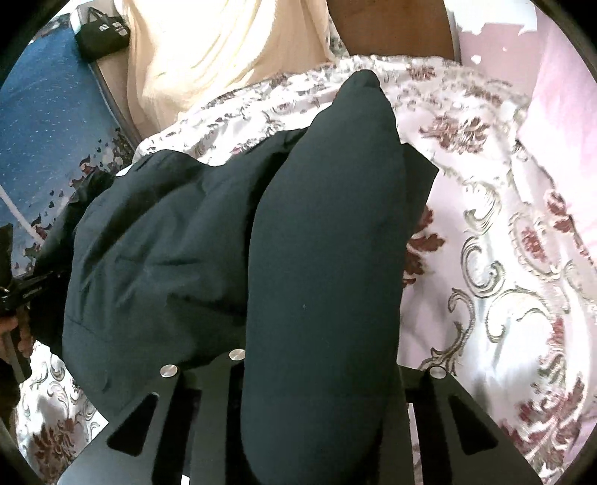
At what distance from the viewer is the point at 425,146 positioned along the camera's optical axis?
313 mm

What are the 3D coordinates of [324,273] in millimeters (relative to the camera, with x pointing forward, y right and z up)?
(76, 8, -7)

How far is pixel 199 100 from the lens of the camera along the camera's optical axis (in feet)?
2.728

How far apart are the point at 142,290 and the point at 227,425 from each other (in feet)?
0.411

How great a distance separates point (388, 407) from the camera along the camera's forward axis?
0.182ft

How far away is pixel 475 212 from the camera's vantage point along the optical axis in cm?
20.9

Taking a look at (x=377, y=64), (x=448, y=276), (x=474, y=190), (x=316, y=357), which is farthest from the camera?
(x=377, y=64)

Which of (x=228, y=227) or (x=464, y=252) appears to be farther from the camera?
(x=464, y=252)

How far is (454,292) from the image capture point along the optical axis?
0.576 feet

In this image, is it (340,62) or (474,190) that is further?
(340,62)

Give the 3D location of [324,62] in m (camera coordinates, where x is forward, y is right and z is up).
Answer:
(0.959, 0.140, 1.068)

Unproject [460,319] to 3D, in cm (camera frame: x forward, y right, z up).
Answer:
(15.9, 14.0, -5.8)

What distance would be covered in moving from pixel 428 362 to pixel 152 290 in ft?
0.710

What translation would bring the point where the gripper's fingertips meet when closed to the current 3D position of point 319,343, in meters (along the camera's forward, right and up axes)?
(-0.063, 0.005, 0.009)

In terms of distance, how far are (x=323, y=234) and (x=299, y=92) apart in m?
0.759

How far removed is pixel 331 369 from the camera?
2.41 inches

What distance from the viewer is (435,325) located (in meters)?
0.166

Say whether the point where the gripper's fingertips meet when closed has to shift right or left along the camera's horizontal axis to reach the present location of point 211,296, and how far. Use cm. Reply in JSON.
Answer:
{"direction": "left", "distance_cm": 5.4}

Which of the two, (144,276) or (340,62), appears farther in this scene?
(340,62)

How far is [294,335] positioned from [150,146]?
0.694 m

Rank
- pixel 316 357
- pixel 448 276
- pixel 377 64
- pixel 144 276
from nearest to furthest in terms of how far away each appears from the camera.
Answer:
pixel 316 357
pixel 144 276
pixel 448 276
pixel 377 64

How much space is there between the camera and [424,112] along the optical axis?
38.3 centimetres

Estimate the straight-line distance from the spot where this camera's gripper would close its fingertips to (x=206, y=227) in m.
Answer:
0.084

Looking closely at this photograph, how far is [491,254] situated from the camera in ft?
0.560

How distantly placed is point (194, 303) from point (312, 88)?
80.5 cm

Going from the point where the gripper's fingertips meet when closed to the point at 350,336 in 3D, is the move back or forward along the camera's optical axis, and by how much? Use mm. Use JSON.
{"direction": "back", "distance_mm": 63}

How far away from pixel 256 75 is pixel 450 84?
31.23 inches
